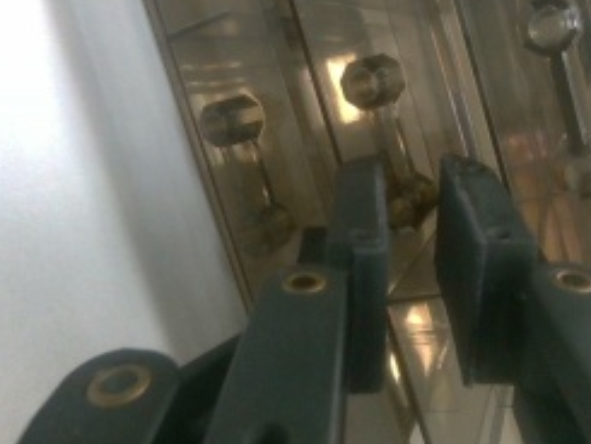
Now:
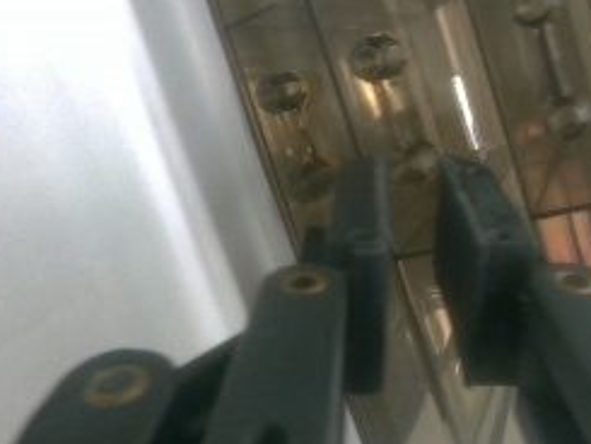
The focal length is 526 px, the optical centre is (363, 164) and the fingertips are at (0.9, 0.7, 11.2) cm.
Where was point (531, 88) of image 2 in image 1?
[540, 129]
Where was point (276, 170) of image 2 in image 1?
[225, 213]
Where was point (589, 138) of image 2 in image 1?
out of view
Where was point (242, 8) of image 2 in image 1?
[187, 16]
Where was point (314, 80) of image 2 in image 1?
[274, 106]
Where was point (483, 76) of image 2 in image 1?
[479, 108]
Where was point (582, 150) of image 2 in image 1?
out of view
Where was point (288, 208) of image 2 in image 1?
[239, 256]
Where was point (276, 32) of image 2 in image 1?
[228, 46]
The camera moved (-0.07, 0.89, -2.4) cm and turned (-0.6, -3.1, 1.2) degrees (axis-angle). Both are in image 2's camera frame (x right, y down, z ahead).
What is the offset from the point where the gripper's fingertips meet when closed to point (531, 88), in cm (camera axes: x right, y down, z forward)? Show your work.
Same point in image 1: (540, 129)
Lens distortion: small
Corrected for the turn = (540, 129) rotated by (0.6, 3.1, -1.2) degrees = (572, 119)
Parallax in x = 572 - 531 = 41 px
Pixels from centre = 572 - 363 = 209 px
Depth = (focal length · move right - pixels from centre · move ahead) / parallax = (526 · (-0.07) - 209 · (-2.4)) / 41 = (-36.82 - (-501.6)) / 41 = 464.78 / 41 = 11.3 cm
Right of the camera = (x - centre x) · depth / focal length = (531 - 363) · 11.3 / 526 = 3.6 cm
Down from the camera = (y - centre y) · depth / focal length = (88 - 164) · 11.3 / 526 = -1.6 cm
Offset = (right, down, depth) - fingertips = (3.6, -1.6, 11.3) - (0.9, 0.7, 11.2) = (2.7, -2.3, 0.1) cm
Would the fingertips close on that exact spot? no
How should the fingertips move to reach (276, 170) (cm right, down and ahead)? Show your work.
Same point in image 1: (225, 213)
Lens distortion: small
Corrected for the turn = (225, 213) rotated by (0.6, 3.1, -1.2) degrees = (256, 209)
Parallax in y = 209 - 170 = 39 px
Pixels from centre = 209 - 164 = 45 px
Depth = (focal length · move down - pixels from centre · move ahead) / parallax = (526 · 0.89 - 45 · (-2.4)) / 39 = (468.14 - (-108)) / 39 = 576.14 / 39 = 14.8 cm
Right of the camera = (x - centre x) · depth / focal length = (276 - 363) · 14.8 / 526 = -2.4 cm
Down from the camera = (y - centre y) · depth / focal length = (170 - 164) · 14.8 / 526 = 0.2 cm
Offset = (right, down, depth) - fingertips = (-2.4, 0.2, 14.8) - (0.9, 0.7, 11.2) = (-3.3, -0.5, 3.6) cm
Would the fingertips close on that exact spot? no
